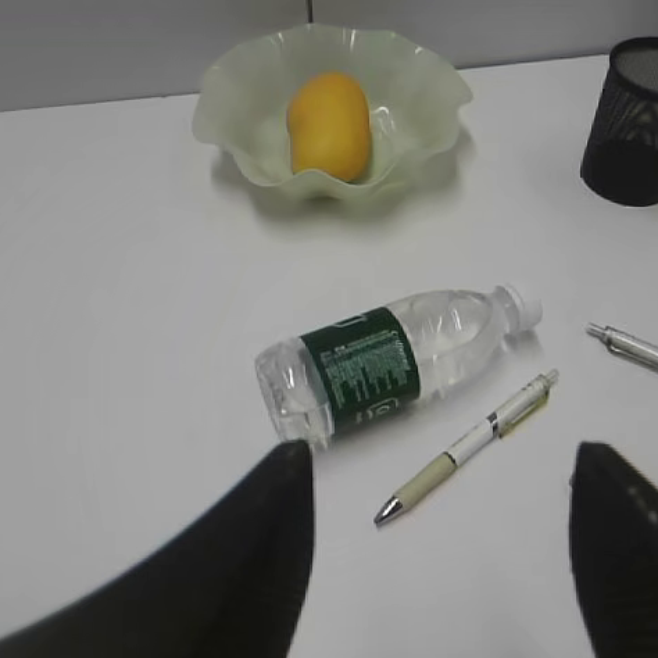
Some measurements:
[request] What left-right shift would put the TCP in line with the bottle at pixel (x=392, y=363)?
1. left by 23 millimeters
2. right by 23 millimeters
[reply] 1. left by 23 millimeters
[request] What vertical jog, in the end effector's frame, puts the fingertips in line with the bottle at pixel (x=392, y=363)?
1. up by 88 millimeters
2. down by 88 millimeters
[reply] 2. down by 88 millimeters
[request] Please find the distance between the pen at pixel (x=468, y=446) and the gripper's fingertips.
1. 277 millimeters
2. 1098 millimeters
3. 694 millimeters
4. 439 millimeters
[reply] 1. 277 millimeters
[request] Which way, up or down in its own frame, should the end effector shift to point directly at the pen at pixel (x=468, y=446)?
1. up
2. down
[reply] 2. down
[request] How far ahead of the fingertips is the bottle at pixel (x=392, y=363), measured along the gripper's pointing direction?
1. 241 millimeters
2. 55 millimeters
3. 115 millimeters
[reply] 1. 241 millimeters
